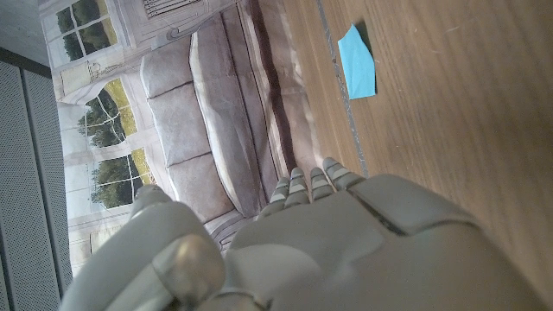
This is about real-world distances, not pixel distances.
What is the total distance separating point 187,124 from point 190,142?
0.048 metres

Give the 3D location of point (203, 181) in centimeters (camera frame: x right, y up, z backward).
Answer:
(-19.0, -5.6, -53.6)

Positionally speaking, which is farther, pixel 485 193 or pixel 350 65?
pixel 350 65

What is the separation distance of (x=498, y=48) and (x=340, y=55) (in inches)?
7.76

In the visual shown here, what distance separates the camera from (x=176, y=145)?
0.554m

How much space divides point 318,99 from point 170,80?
40.7cm

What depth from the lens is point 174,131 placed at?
554 millimetres

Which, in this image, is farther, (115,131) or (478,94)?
(115,131)

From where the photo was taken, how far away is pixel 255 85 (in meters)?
0.549

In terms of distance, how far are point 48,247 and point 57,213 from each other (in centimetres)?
17.1

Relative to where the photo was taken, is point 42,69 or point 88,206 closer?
point 88,206

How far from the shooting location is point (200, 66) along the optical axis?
0.536 metres

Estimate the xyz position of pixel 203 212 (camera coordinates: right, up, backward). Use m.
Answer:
(-0.191, -0.133, -0.536)

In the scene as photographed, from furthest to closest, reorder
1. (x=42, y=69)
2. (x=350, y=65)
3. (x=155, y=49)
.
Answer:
1. (x=42, y=69)
2. (x=155, y=49)
3. (x=350, y=65)

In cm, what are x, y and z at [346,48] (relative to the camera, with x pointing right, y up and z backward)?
(9.7, 13.5, -25.5)

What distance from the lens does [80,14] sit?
649 mm

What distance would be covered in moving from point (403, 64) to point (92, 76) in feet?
2.913

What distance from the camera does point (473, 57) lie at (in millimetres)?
108

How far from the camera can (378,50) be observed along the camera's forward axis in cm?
19.1

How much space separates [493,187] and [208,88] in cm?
55.4

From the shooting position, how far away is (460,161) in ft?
0.430

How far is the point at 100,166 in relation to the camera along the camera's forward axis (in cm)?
63.3

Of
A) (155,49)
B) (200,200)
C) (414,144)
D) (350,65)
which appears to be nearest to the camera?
(414,144)
